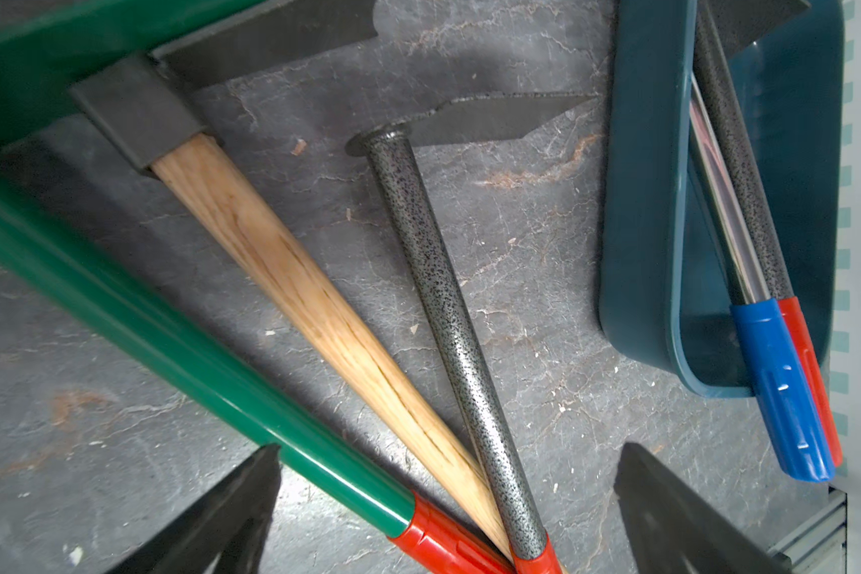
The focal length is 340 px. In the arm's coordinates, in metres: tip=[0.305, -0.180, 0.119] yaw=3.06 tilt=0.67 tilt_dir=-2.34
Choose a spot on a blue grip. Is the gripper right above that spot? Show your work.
Blue grip: at (781, 387)
Going straight down, the gripper lands at: (371, 392)
Offset right in the picture ≈ 0.258 m
Offset up in the picture ≈ -0.015 m
Picture right, in the arm's axes = (cos(yaw), sin(yaw)) = (cos(3.06), sin(3.06)) = (-0.997, 0.082)
Picture up, in the arm's axes = (-sin(yaw), cos(yaw)) = (-0.082, -0.997)
Move = offset right × picture right + offset up × picture up = 0.258 × (-0.997, 0.082) + (-0.015) × (-0.082, -0.997) = (-0.256, 0.036) m
Target = tip + move = (0.305, -0.180) + (-0.256, 0.036) = (0.049, -0.144) m
Distance to move = √((-0.256)² + 0.036²) = 0.259 m
Lined up (within 0.02 m)? 0.259 ≥ 0.02, so no
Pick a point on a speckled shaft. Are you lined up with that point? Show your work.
Speckled shaft: at (391, 158)
Going straight down, the gripper lands at: (371, 392)
Offset right in the picture ≈ 0.003 m
Offset up in the picture ≈ 0.105 m
Picture right, in the arm's axes = (cos(yaw), sin(yaw)) = (cos(3.06), sin(3.06)) = (-0.997, 0.082)
Picture up, in the arm's axes = (-sin(yaw), cos(yaw)) = (-0.082, -0.997)
Move = offset right × picture right + offset up × picture up = 0.003 × (-0.997, 0.082) + 0.105 × (-0.082, -0.997) = (-0.012, -0.104) m
Target = tip + move = (0.305, -0.180) + (-0.012, -0.104) = (0.293, -0.284) m
Distance to move = √((-0.012)² + (-0.104)²) = 0.105 m
Lined up (within 0.02 m)? 0.105 ≥ 0.02, so no
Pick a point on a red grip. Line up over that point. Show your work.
Red grip: at (791, 311)
Going straight down, the gripper lands at: (371, 392)
Offset right in the picture ≈ 0.284 m
Offset up in the picture ≈ 0.031 m
Picture right, in the arm's axes = (cos(yaw), sin(yaw)) = (cos(3.06), sin(3.06)) = (-0.997, 0.082)
Picture up, in the arm's axes = (-sin(yaw), cos(yaw)) = (-0.082, -0.997)
Move = offset right × picture right + offset up × picture up = 0.284 × (-0.997, 0.082) + 0.031 × (-0.082, -0.997) = (-0.286, -0.008) m
Target = tip + move = (0.305, -0.180) + (-0.286, -0.008) = (0.019, -0.188) m
Distance to move = √((-0.286)² + (-0.008)²) = 0.286 m
Lined up already (within 0.02 m)? 0.286 ≥ 0.02, so no
